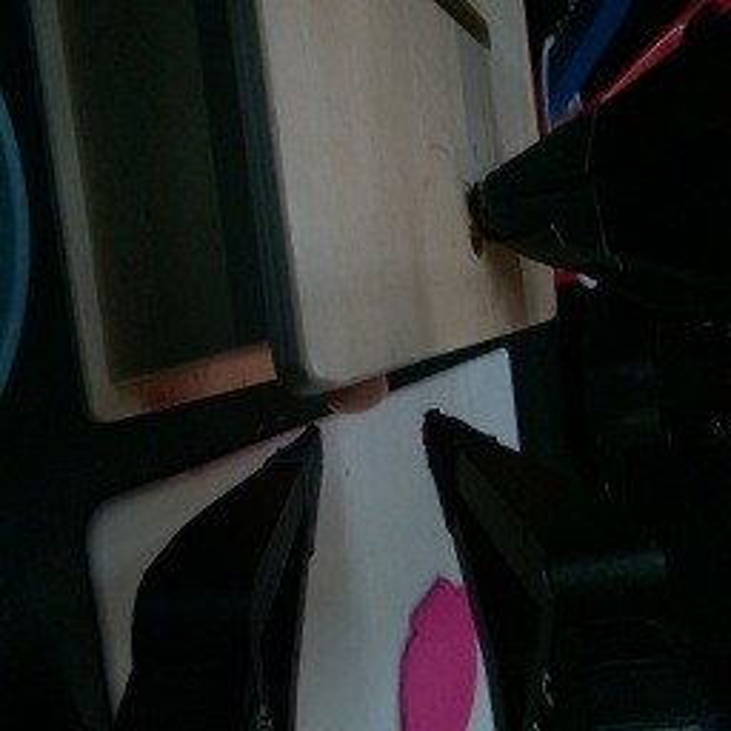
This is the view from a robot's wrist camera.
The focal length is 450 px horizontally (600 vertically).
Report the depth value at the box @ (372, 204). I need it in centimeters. 10.4 cm
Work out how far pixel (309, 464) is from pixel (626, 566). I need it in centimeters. 7.4 cm
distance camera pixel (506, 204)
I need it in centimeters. 13.6 cm
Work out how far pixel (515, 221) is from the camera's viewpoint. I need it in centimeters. 13.5 cm
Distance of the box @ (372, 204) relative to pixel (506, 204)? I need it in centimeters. 5.4 cm
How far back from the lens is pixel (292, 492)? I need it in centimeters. 9.9 cm
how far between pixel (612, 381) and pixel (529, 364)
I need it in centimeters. 15.1 cm
